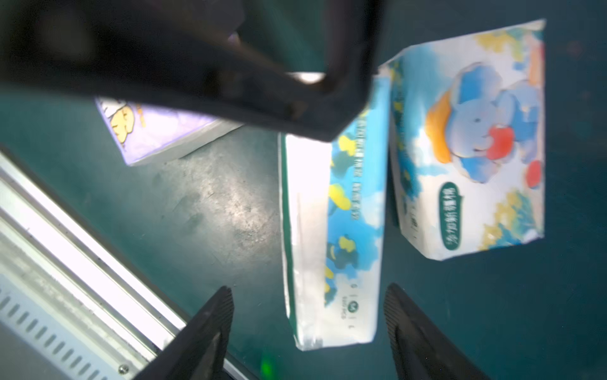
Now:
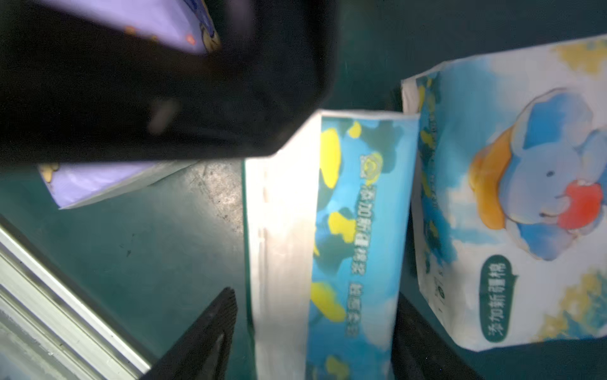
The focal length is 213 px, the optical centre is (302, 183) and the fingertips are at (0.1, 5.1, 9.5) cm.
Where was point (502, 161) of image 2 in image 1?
[445, 113]
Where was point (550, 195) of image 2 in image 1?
[479, 135]
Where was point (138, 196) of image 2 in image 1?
[169, 168]
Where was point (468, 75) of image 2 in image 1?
[419, 56]
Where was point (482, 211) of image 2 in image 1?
[435, 151]
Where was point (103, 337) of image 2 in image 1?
[139, 294]
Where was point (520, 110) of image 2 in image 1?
[454, 77]
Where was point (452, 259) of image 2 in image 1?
[419, 191]
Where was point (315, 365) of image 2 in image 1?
[332, 244]
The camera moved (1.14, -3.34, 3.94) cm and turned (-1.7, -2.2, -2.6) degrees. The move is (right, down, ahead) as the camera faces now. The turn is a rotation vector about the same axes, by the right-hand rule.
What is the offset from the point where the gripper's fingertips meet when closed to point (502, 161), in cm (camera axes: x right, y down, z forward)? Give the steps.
Same point in image 1: (445, 113)
Lens distortion: small, but non-square pixels can throw off triangulation
Estimated depth ≈ 9.6 cm
Right of the camera = (x − centre x) × depth / focal length = (502 − 302) × 9.6 / 213 = 9.0 cm
Down from the camera = (y − centre y) × depth / focal length = (161 − 183) × 9.6 / 213 = -1.0 cm
From the fingertips = (right, down, depth) − fingertips = (9.0, -1.0, 9.6) − (0.1, 5.1, 9.5) = (8.9, -6.1, 0.1) cm
If I closed now, would that point be between the fingertips? no
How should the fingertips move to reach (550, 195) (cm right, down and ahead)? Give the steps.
Same point in image 1: (479, 135)
Lens distortion: small, but non-square pixels can throw off triangulation
Estimated depth ≈ 9.7 cm
Right of the camera = (x − centre x) × depth / focal length = (550 − 302) × 9.7 / 213 = 11.3 cm
Down from the camera = (y − centre y) × depth / focal length = (195 − 183) × 9.7 / 213 = 0.5 cm
From the fingertips = (right, down, depth) − fingertips = (11.3, 0.5, 9.7) − (0.1, 5.1, 9.5) = (11.2, -4.6, 0.2) cm
If I closed now, would that point be between the fingertips? no
